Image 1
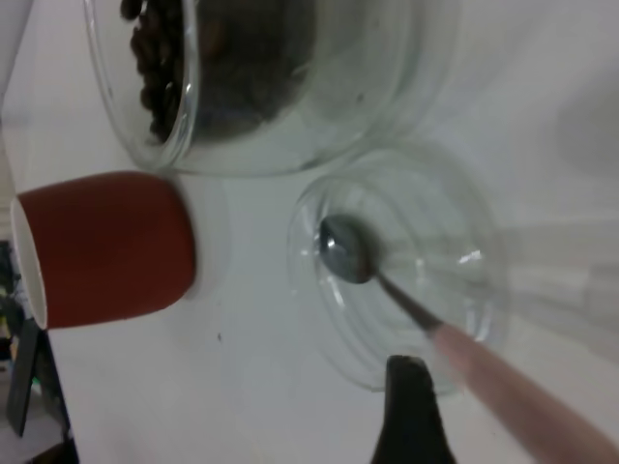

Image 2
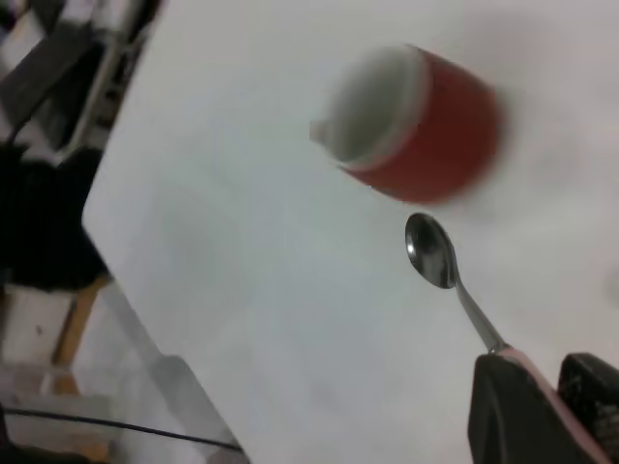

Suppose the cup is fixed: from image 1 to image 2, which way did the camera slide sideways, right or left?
left
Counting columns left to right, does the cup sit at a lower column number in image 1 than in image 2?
yes
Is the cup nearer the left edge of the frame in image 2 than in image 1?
no
